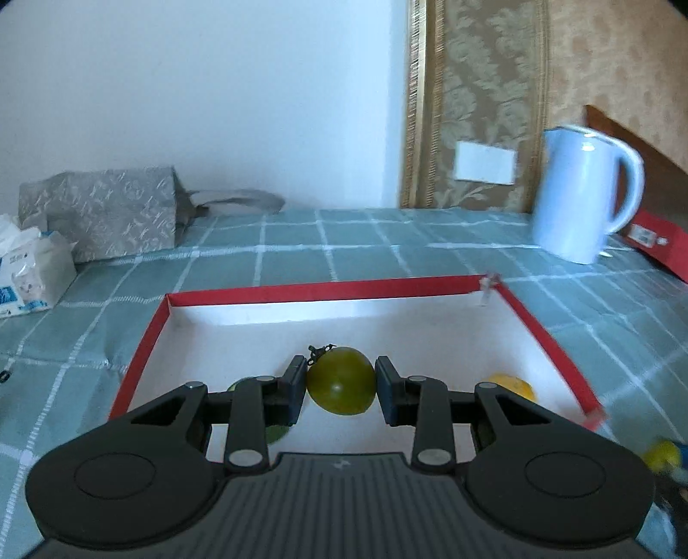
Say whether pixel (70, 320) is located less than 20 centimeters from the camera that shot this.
no

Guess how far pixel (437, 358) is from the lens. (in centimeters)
25.0 centimeters

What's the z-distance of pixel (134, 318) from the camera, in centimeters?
27.7 centimeters

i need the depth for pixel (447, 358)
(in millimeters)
250 millimeters

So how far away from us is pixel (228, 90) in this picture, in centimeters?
56.8 centimeters

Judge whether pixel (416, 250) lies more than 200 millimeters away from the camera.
yes

